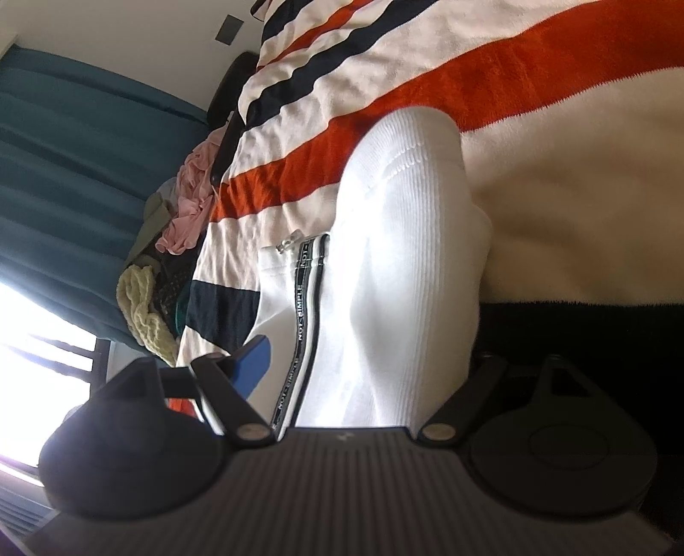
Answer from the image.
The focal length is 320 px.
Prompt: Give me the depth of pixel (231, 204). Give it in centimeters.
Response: 49.9 centimeters

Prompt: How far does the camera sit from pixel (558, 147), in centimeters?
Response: 12.4 centimeters

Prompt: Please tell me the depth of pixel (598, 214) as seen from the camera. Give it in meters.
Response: 0.103 meters

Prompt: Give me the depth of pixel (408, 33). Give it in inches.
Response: 10.2 inches

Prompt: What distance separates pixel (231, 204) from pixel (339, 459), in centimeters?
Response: 50.8 centimeters

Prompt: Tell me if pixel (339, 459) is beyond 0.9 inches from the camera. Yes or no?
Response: Yes

